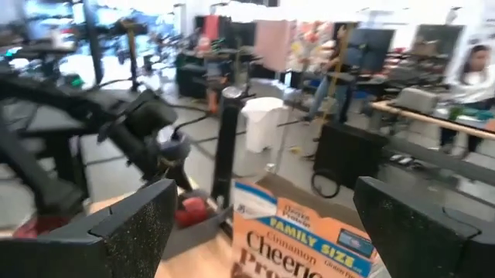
How far is it, along the gripper's heading, from the fingertips to the box at 302,239?
=> Roughly 6.9 inches
left/right distance from the fingertips to the box at 302,239
=> Right by 2.6 inches
